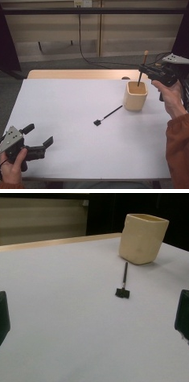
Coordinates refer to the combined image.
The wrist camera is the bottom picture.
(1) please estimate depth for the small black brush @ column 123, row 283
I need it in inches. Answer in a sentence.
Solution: From the lens, the small black brush @ column 123, row 283 is about 13.8 in away.
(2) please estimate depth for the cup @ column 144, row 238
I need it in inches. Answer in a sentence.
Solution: From the lens, the cup @ column 144, row 238 is about 15.9 in away.
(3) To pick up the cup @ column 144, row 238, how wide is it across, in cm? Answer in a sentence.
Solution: The width across the cup @ column 144, row 238 works out to 10.0 cm.
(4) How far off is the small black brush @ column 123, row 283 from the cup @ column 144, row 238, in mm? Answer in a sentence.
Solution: Measured in 3D, the distance from the cup @ column 144, row 238 to the small black brush @ column 123, row 283 is 133 mm.
